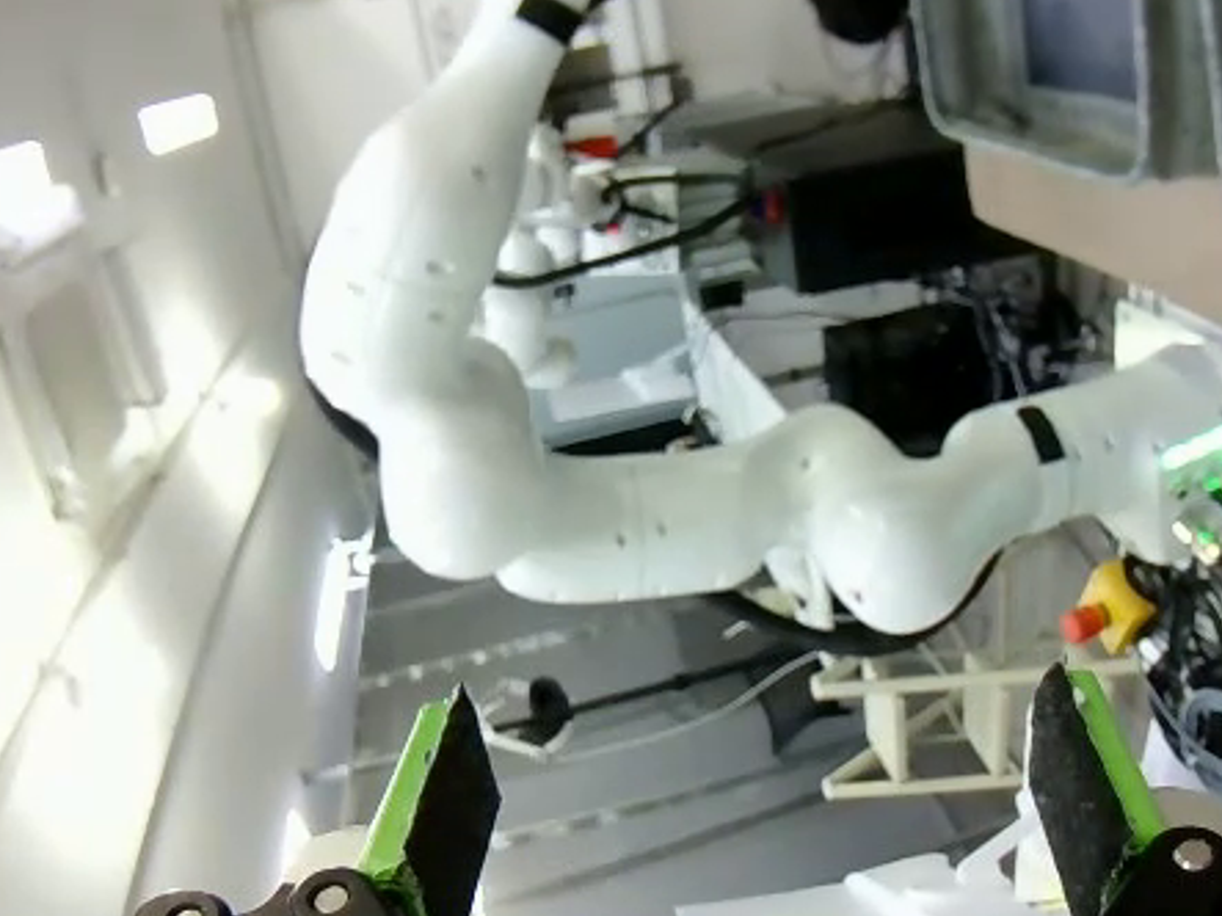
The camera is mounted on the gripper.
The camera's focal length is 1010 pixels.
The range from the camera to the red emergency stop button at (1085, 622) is 101.1cm.
